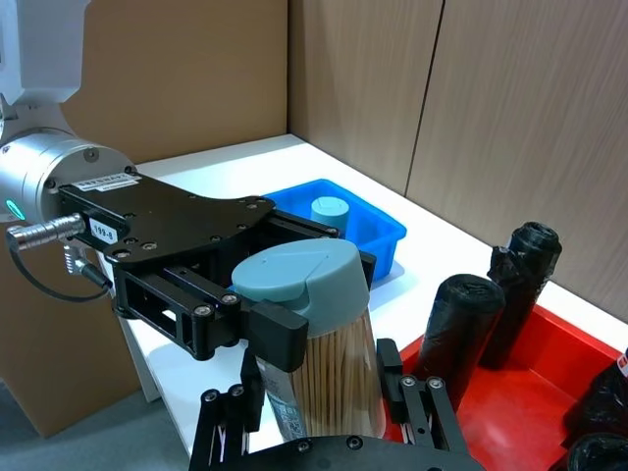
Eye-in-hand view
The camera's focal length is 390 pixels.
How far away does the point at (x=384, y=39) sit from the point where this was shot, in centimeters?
The point at (x=384, y=39) sits about 64.3cm away.
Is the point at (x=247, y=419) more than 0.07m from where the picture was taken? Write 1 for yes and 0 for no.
1
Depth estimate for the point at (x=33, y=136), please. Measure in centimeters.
The point at (x=33, y=136) sits about 20.5cm away.
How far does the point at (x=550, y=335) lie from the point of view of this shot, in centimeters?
Estimated at 37.6cm.
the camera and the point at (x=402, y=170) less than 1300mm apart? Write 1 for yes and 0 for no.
1
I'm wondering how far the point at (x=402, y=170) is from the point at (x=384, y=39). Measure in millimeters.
Close to 221mm.
